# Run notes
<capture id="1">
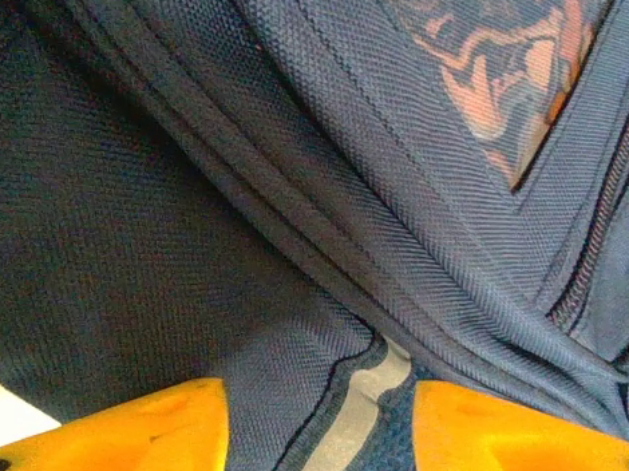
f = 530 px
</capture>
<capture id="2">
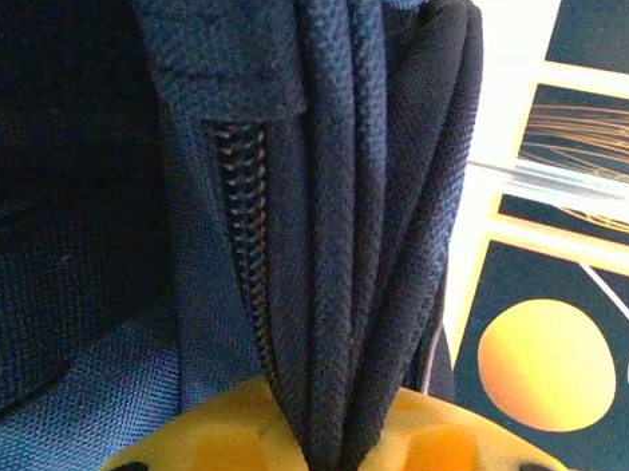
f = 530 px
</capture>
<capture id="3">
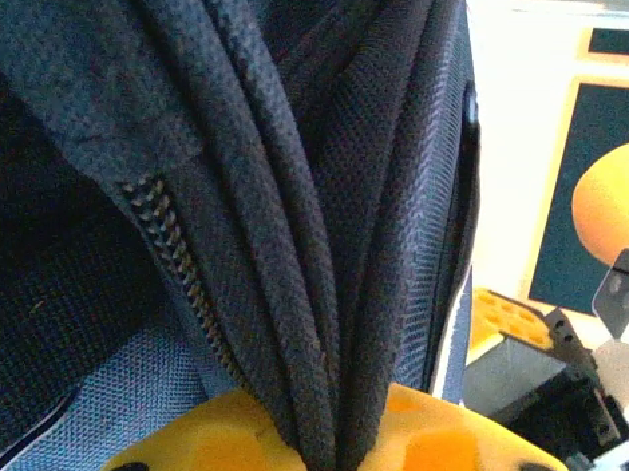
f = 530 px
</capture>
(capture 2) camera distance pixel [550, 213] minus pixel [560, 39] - 10.9 inches
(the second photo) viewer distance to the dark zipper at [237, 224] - 2.7 inches
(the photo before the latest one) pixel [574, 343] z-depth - 29.1 inches
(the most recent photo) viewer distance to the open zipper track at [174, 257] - 2.9 inches
